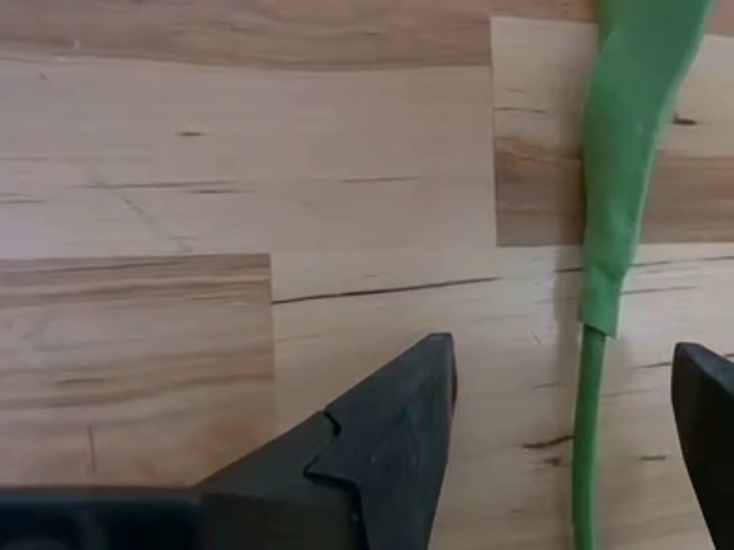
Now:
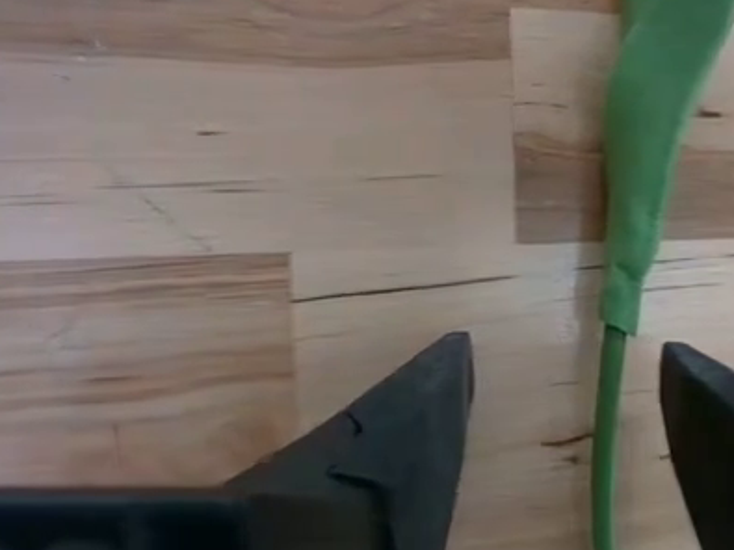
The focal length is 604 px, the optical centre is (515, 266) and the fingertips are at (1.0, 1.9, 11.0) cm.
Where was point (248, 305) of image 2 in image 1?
[226, 306]
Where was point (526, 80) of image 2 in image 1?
[506, 87]
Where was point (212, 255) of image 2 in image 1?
[191, 255]
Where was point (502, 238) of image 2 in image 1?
[483, 241]
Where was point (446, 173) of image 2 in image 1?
[427, 176]
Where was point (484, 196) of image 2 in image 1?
[464, 199]
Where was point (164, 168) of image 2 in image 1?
[143, 168]
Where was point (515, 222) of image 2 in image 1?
[496, 225]
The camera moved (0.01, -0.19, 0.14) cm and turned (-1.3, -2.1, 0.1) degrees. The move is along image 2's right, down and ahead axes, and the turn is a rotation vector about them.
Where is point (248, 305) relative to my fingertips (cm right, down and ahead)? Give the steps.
In image 1: (226, 306)
Lens distortion: small
Without the rotation = (226, 306) rotated by (1.3, 2.1, -0.1) degrees = (253, 292)
Shift in y = 292 - 305 = -13 px
Pixels from centre = 292 - 266 = 26 px
Depth = (focal length * move down - pixels from centre * move ahead) / shift = (604 * (-0.19) - 26 * 0.14) / (-13) = (-114.76 - 3.64) / (-13) = -118.4 / (-13) = 9.1 cm
Right of the camera = (x - centre x) * depth / focal length = (248 - 515) * 9.1 / 604 = -4.0 cm
Down from the camera = (y - centre y) * depth / focal length = (305 - 266) * 9.1 / 604 = 0.6 cm
From the fingertips = (right, down, depth) - fingertips = (-4.0, 0.6, 9.1) - (1.0, 1.9, 11.0) = (-5.0, -1.3, -1.9) cm
Would the fingertips close on that exact spot? no
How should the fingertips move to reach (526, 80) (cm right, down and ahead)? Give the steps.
In image 1: (506, 87)
Lens distortion: small
Without the rotation = (506, 87) rotated by (1.3, 2.1, -0.1) degrees = (528, 72)
Shift in y = 72 - 80 = -8 px, too small to triangulate
Depth by eye ~ 9.3 cm
Right of the camera = (x - centre x) * depth / focal length = (526 - 515) * 9.3 / 604 = 0.2 cm
Down from the camera = (y - centre y) * depth / focal length = (80 - 266) * 9.3 / 604 = -2.9 cm
From the fingertips = (right, down, depth) - fingertips = (0.2, -2.9, 9.3) - (1.0, 1.9, 11.0) = (-0.8, -4.8, -1.7) cm
Would the fingertips close on that exact spot? no
